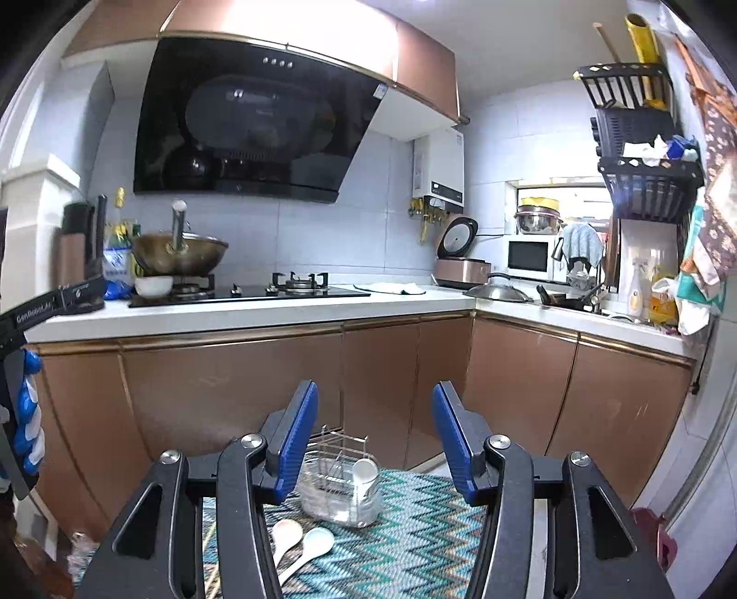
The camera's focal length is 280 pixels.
Tell me how far into the scene the surface at (331, 537) sits, measured from the camera. A rough figure will do. Reply in plain English.
It's 35 cm away.
What's the z-distance of the surface at (309, 506) from the camera? A rough figure will do. Reply in plain English.
Close to 40 cm.
Calculate the distance from the zigzag mat near (415, 544) to the mat run copper cabinet doors near (231, 383). A rough figure will do. Reply in plain English.
It comes to 51 cm.
For the log: distance between the surface at (275, 516) and the surface at (384, 485)? A rough figure will do. Reply in plain English.
The distance is about 23 cm.
